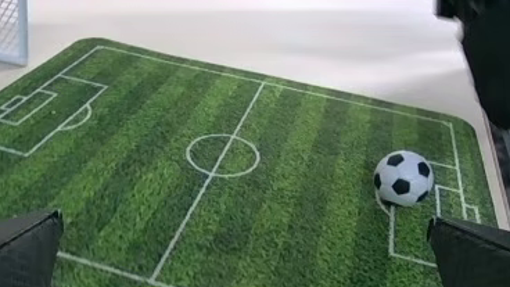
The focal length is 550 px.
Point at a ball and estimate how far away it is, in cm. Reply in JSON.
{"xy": [403, 178], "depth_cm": 21.7}
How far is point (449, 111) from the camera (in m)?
0.30
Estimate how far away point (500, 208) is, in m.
0.23
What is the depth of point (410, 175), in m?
0.22
